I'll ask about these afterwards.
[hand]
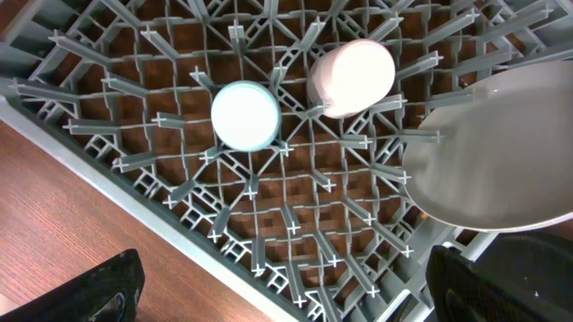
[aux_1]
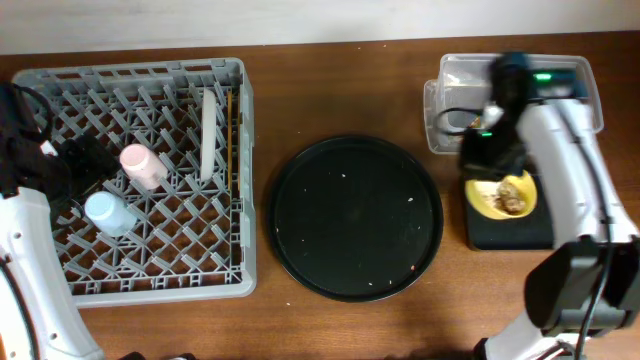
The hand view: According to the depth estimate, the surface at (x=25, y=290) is 14 inches from the camera.
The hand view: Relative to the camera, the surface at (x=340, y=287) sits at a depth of 15 inches.
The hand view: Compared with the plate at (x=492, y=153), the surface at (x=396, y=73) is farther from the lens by 2 inches.
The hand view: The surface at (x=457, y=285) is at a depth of 3 inches.
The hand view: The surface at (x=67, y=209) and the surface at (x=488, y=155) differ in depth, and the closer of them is the surface at (x=488, y=155).
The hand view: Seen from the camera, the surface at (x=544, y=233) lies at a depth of 16 inches.
